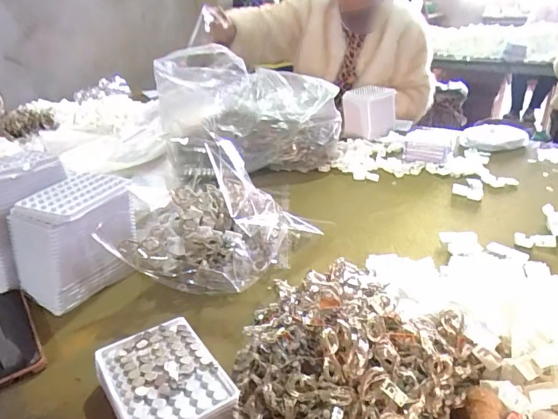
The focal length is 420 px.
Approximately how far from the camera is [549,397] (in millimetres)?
363

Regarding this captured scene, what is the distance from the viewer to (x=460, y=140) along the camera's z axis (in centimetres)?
111.1

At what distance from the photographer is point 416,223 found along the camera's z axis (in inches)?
28.60

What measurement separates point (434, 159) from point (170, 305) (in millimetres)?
683

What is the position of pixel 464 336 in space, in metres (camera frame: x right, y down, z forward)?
(0.179, 0.123, 0.402)

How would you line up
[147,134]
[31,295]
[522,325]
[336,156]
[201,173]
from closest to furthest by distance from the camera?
[522,325] < [31,295] < [201,173] < [336,156] < [147,134]

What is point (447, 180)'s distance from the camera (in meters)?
0.894

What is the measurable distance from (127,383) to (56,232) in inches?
8.59

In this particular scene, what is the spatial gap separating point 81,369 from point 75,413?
0.198 feet

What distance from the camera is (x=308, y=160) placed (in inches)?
36.32

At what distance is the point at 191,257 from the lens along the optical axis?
55.9 cm

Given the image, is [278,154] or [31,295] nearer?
[31,295]

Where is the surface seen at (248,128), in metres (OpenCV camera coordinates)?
(-0.063, -0.169, 0.869)

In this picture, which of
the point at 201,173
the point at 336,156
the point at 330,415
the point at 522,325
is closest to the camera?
the point at 330,415

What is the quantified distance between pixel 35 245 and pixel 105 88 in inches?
47.94

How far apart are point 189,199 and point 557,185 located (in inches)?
28.98

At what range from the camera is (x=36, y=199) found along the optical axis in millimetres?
533

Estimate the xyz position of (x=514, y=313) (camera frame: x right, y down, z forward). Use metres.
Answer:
(0.241, 0.107, 0.426)

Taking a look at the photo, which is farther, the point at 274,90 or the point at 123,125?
the point at 123,125

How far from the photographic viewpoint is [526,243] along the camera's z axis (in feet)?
2.137

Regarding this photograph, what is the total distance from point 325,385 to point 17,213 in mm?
424

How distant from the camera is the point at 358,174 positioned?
933mm

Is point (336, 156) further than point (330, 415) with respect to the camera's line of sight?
Yes
